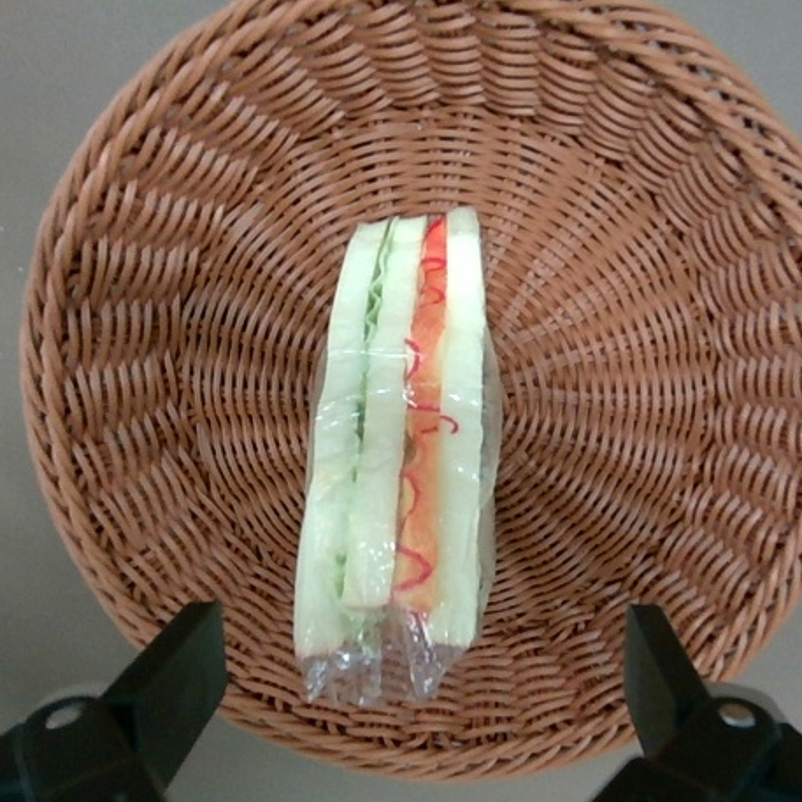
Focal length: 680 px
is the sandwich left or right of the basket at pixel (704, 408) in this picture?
Left
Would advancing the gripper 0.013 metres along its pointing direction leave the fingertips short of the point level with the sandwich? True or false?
True
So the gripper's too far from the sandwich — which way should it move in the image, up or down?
Up
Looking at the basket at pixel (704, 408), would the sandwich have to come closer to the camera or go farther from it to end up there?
Farther
